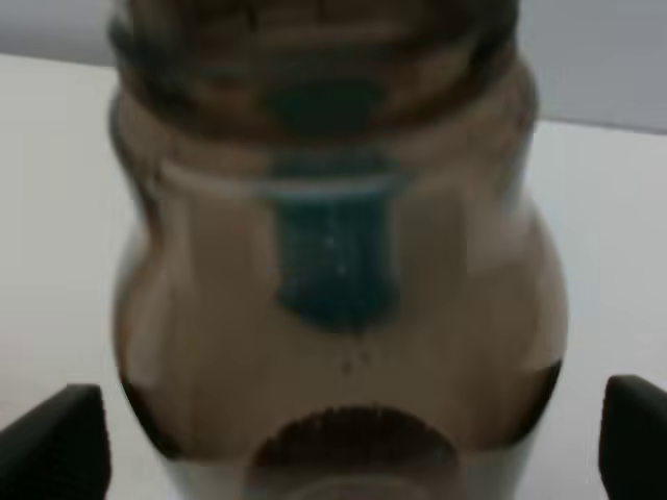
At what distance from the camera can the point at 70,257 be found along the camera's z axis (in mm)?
337

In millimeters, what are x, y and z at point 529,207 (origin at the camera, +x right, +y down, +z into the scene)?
(106, -24, 349)

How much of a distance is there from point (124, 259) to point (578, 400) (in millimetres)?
228

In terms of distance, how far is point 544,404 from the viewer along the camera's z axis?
0.270 metres

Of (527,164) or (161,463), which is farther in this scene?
(527,164)

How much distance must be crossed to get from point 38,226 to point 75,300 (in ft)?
0.214

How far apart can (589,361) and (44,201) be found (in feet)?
0.995

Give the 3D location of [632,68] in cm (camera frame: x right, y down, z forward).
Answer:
(17.4, -10.7, 37.6)

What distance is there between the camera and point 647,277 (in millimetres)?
323

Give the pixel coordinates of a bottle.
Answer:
(210, 314)

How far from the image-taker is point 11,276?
12.88 inches

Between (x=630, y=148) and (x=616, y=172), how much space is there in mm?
27

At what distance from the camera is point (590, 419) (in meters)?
0.265

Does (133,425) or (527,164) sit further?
(527,164)

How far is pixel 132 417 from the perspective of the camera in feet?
0.883

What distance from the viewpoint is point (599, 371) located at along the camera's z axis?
0.282m

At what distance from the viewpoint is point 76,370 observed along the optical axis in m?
0.285
